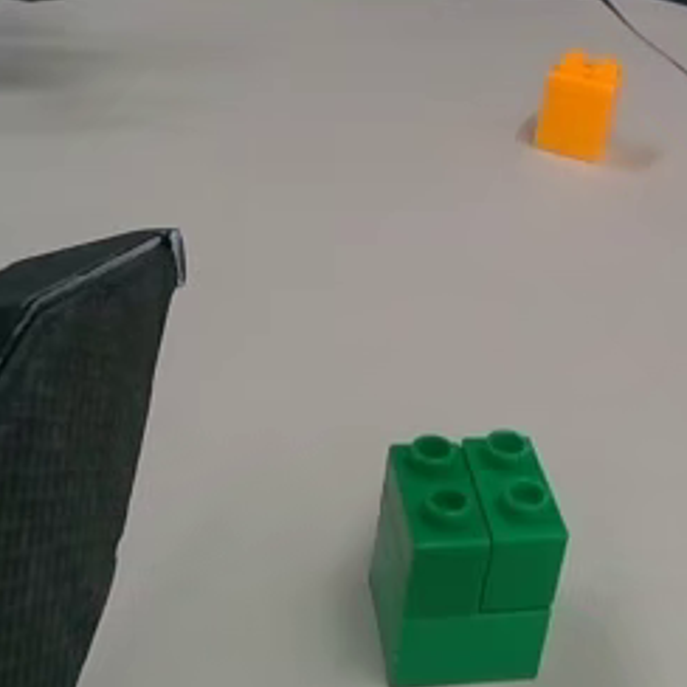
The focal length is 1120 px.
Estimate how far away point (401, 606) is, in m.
0.217
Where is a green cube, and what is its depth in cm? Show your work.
Pixel: (519, 502)
Opposite edges: (510, 433), (527, 610)
Size in pixels = √((527 − 510)² + (610 − 433)²) = 178 px
Actual size ≈ 3.6 cm
Depth = focal length × actual size / size in pixels = 1120 × 3.6 / 178 = 22.7 cm
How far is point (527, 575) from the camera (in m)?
0.217
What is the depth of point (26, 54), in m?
0.512
